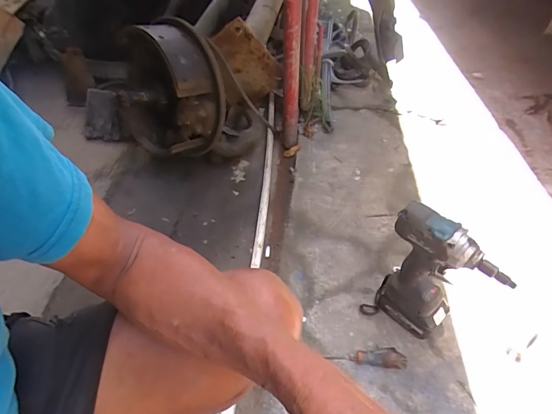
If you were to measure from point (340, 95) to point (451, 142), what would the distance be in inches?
14.91

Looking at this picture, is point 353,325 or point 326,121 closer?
point 353,325

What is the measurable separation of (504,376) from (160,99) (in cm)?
87.8

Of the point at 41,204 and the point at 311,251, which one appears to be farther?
the point at 311,251

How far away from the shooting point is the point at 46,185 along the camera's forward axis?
0.811 ft

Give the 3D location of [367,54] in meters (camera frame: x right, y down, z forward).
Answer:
(0.315, -0.527, 1.274)

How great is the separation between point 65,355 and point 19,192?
8.76 inches

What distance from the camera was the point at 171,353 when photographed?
0.352 meters

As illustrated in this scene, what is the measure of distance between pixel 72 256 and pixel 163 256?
0.242 feet

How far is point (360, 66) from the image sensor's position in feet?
4.041

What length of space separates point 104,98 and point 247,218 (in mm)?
555

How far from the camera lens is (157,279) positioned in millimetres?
324

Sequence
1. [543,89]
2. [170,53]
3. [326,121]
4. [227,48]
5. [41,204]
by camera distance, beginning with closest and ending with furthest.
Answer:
[41,204], [170,53], [227,48], [326,121], [543,89]

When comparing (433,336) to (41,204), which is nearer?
(41,204)

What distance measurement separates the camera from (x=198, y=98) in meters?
0.818

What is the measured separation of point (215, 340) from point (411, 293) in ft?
1.448

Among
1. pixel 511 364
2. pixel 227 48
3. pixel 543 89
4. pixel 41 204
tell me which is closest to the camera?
pixel 41 204

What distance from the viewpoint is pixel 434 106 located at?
43.32 inches

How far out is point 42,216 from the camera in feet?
0.822

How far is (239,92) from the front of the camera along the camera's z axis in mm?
931

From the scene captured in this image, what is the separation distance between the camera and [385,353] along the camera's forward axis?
0.639 m

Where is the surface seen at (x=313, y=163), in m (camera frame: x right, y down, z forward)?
(0.102, -0.119, 1.011)

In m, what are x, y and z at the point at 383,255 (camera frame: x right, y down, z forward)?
(0.234, 0.105, 0.802)
